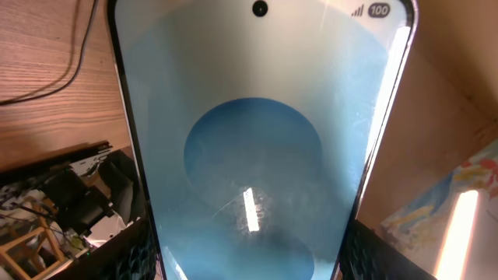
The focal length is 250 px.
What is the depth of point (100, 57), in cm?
38.6
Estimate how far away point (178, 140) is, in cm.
7.3
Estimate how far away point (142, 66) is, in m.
0.064
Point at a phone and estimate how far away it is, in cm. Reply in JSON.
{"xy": [260, 78], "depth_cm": 6.5}
